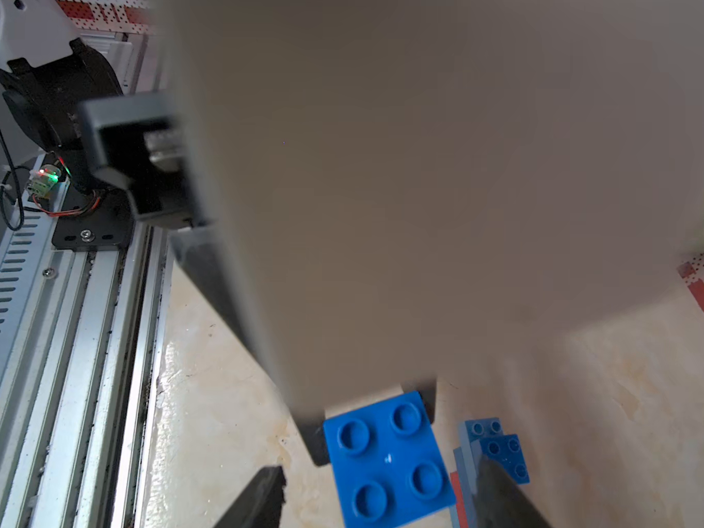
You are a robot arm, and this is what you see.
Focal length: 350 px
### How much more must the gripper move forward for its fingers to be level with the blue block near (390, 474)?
0.8 cm

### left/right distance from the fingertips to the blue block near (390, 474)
right by 0.4 cm

